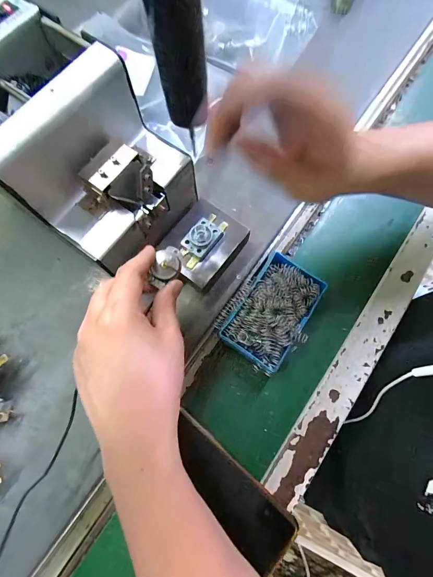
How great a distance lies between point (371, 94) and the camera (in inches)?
26.94

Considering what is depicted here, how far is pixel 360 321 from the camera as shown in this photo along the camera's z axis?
1.121 ft

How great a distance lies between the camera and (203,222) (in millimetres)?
304

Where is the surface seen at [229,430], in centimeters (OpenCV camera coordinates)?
(1.4, 15.0, 31.7)

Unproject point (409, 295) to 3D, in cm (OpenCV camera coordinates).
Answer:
(22.6, 0.8, 35.1)

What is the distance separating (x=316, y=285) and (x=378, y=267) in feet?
0.425

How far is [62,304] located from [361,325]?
32.9cm

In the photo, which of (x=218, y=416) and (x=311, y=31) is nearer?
(x=218, y=416)

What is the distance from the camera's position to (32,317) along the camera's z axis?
31.5cm

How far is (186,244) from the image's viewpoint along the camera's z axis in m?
0.299

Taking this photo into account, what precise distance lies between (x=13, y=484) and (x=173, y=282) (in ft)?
0.772

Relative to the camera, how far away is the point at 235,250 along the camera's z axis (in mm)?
309

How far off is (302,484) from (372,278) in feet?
0.860

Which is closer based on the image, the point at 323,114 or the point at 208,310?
the point at 323,114

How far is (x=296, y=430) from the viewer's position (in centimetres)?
31.2

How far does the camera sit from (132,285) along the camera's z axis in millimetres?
208

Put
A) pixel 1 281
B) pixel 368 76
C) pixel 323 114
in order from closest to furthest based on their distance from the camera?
1. pixel 323 114
2. pixel 1 281
3. pixel 368 76

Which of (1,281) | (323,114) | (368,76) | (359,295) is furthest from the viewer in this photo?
(368,76)

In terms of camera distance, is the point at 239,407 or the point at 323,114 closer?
the point at 323,114

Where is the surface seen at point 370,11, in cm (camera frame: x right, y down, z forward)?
(24.5, -44.2, 47.9)

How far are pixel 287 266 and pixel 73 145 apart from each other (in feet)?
0.758

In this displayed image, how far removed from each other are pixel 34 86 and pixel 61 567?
0.436m

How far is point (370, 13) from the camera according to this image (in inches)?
19.08
